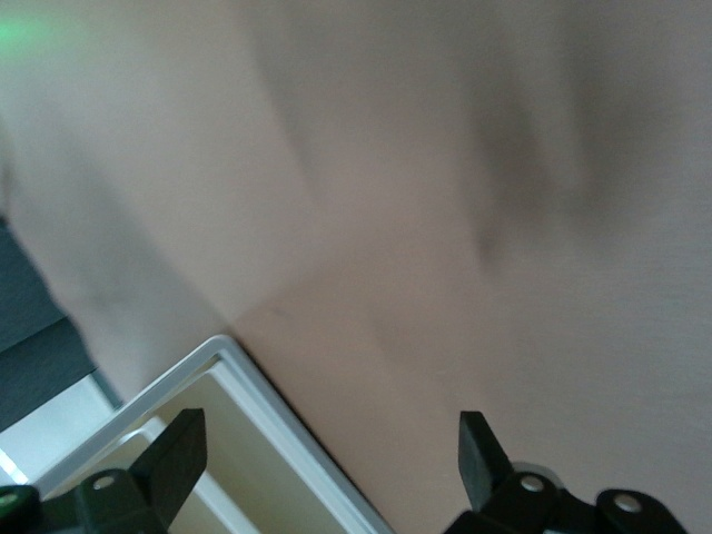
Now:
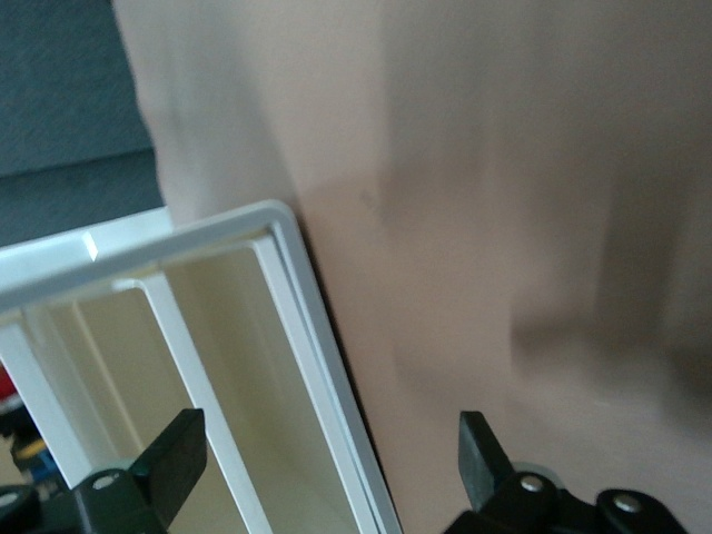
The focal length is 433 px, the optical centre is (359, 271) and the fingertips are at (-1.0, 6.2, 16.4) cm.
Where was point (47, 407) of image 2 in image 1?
out of view
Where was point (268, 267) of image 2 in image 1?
[227, 381]
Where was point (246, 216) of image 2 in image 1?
[199, 353]
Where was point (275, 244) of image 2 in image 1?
[225, 364]
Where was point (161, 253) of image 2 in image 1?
[149, 403]
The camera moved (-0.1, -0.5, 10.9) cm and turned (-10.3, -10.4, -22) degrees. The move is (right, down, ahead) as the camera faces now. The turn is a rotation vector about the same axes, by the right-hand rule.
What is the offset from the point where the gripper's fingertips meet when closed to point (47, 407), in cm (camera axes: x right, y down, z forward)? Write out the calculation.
In image 1: out of view, so can't triangulate
Estimated depth ≈ 20.4 cm
Right of the camera ≈ -14.9 cm
Down from the camera ≈ 6.5 cm
Offset = (right, down, depth) − fingertips = (-14.9, 6.5, 20.4) − (-1.0, 6.2, 16.4) = (-13.9, 0.3, 4.0) cm
Is that point where the fingertips would close? no
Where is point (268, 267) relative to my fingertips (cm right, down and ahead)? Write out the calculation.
In image 1: (227, 381)
Lens distortion: small
Without the rotation = (227, 381) rotated by (10.3, 10.4, 22) degrees = (294, 261)
Disparity in x = 294 − 268 = 26 px
Pixels from centre = 294 − 359 = -65 px
Depth = (focal length × move right − pixels from centre × move ahead) ÷ disparity = (433 × (-0.1) − (-65) × 10.9) ÷ 26 = (-43.3 − (-708.5)) ÷ 26 = 665.2 ÷ 26 = 25.6 cm
Right of the camera = (x − centre x) × depth ÷ focal length = (268 − 359) × 25.6 ÷ 433 = -5.4 cm
Down from the camera = (y − centre y) × depth ÷ focal length = (267 − 271) × 25.6 ÷ 433 = -0.2 cm
Offset = (right, down, depth) − fingertips = (-5.4, -0.2, 25.6) − (-1.0, 6.2, 16.4) = (-4.4, -6.4, 9.2) cm
Is that point where the fingertips would close? no
